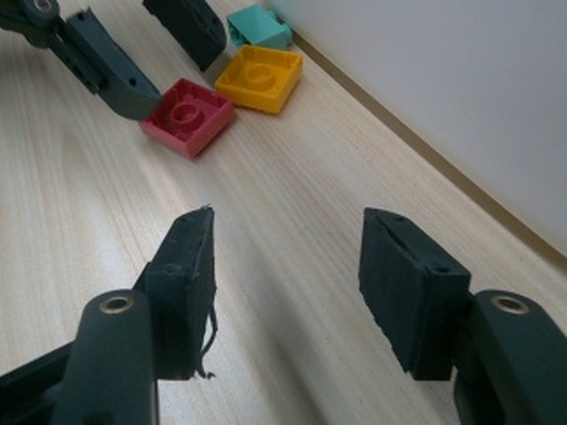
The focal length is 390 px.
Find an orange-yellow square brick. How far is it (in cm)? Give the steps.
Position in the image: (259, 78)
Endpoints: (225, 69), (294, 85)
Apparent span = √((294 - 225)² + (85 - 69)²) = 71 px
Physical span ≈ 3.4 cm
Distance = focal length · physical span / apparent span = 390 · 3.4 / 71 = 18.7 cm
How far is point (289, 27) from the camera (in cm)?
19.9
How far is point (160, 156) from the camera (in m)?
0.18
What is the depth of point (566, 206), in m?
0.11
